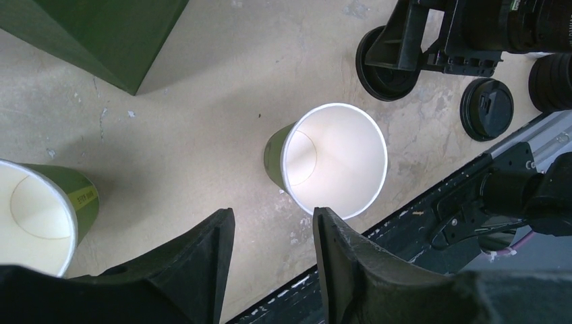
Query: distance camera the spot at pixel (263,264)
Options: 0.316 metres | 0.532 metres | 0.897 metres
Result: 0.316 metres
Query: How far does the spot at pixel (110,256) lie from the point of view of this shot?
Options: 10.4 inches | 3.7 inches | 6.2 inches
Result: 10.4 inches
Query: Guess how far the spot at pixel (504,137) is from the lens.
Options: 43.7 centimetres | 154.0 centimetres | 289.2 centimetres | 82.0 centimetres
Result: 43.7 centimetres
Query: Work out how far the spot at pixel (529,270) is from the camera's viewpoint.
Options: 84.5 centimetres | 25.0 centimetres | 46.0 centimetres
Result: 46.0 centimetres
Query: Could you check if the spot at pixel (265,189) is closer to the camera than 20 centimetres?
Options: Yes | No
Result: No
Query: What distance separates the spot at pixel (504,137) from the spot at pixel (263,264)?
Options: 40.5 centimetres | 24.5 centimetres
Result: 40.5 centimetres
